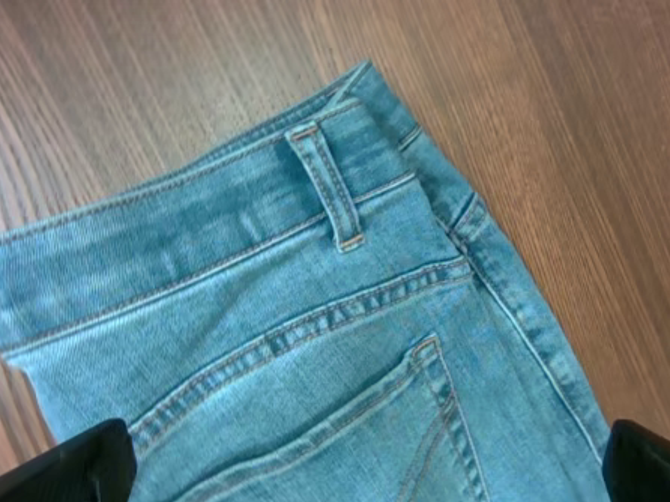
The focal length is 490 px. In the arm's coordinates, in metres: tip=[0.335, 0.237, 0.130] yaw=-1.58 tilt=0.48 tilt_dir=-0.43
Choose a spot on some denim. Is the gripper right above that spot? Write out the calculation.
Denim: pixel (280, 307)
Going straight down, the gripper lands at: (311, 342)
Gap right in the picture ≈ -0.014 m
Gap up in the picture ≈ 0.015 m
Picture right, in the arm's axes = (cos(yaw), sin(yaw)) = (cos(-1.58), sin(-1.58)) = (-0.009, -1.000)
Picture up, in the arm's axes = (-sin(yaw), cos(yaw)) = (1.000, -0.009)
Move = gap right × picture right + gap up × picture up = -0.014 × (-0.009, -1.000) + 0.015 × (1.000, -0.009) = (0.015, 0.014) m
Goal = tip + move = (0.335, 0.237) + (0.015, 0.014) = (0.350, 0.251) m
Distance to move = √(0.015² + 0.014²) = 0.021 m
Lined up (within 0.02 m)? 0.021 ≥ 0.02, so no
